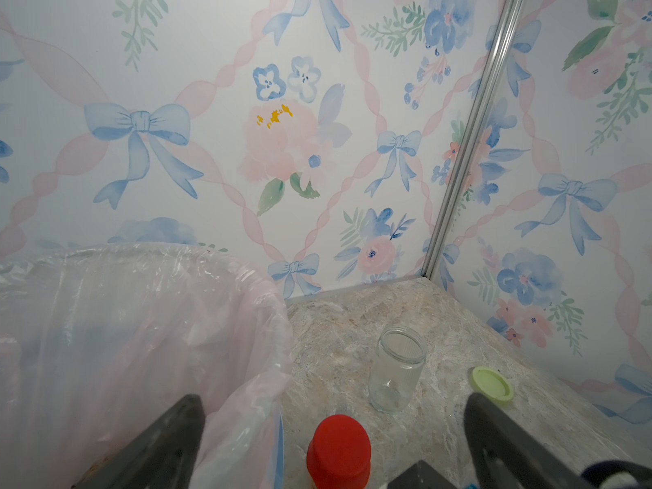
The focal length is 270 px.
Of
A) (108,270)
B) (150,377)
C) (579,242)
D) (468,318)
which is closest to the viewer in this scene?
(108,270)

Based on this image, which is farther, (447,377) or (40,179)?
(447,377)

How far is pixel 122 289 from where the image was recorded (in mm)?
285

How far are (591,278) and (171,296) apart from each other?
790 mm

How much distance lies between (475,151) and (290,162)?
55.6 cm

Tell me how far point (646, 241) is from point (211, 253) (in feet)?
2.483

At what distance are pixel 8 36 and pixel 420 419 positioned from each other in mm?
790

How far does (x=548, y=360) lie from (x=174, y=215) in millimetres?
912

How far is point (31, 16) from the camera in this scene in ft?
1.216

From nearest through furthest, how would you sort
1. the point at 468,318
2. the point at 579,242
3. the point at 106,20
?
the point at 106,20, the point at 579,242, the point at 468,318

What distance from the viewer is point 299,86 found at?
1.796 ft

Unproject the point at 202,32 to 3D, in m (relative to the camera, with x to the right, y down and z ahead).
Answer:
(-0.197, -0.319, 0.452)

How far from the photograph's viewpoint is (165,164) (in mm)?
501

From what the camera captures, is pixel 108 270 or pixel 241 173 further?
pixel 241 173

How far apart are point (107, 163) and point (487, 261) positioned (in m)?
0.901

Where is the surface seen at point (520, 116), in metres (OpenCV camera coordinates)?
(0.493, -0.302, 0.678)

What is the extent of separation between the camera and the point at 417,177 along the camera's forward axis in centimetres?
77.9

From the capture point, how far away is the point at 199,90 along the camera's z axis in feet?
1.574

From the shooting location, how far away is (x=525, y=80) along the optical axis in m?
0.662

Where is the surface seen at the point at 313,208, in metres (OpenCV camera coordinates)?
(-0.031, -0.082, 0.672)

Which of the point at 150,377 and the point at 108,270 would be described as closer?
the point at 108,270

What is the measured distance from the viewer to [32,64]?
1.274 ft

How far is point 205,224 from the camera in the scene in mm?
576
